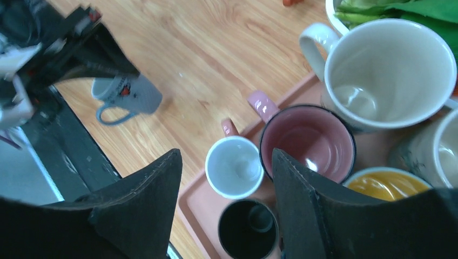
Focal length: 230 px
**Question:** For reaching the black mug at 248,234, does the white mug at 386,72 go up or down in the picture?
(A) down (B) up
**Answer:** A

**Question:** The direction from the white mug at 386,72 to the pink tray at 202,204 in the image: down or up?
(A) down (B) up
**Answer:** A

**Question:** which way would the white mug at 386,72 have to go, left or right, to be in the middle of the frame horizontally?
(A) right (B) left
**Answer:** B

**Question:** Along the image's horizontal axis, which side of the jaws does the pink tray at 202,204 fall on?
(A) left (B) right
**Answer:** A

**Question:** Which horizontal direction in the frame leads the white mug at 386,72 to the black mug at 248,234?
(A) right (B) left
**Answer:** B

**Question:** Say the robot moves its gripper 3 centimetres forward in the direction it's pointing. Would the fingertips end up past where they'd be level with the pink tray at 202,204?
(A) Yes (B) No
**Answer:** B

